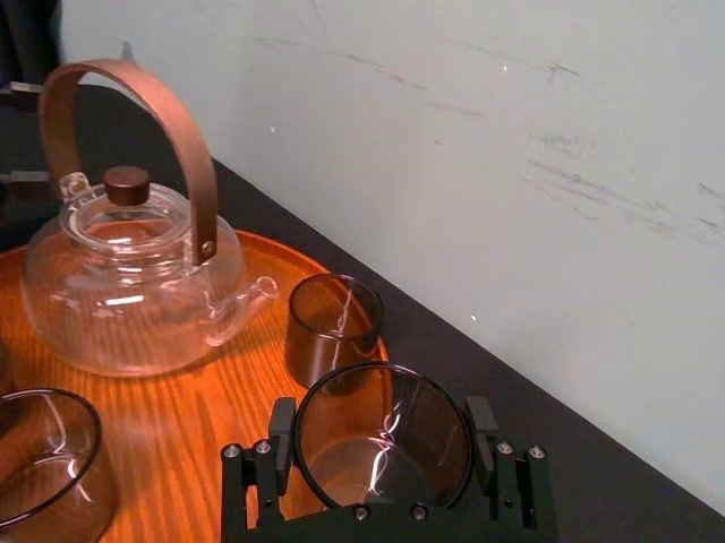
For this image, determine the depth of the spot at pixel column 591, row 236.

about 305 mm

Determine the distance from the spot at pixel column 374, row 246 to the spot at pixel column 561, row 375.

about 209 mm

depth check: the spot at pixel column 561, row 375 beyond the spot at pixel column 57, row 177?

yes

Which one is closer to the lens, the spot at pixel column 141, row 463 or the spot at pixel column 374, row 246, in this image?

the spot at pixel column 141, row 463

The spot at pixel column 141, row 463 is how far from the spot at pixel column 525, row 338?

about 291 mm

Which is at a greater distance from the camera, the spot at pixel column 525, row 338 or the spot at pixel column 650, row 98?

the spot at pixel column 525, row 338

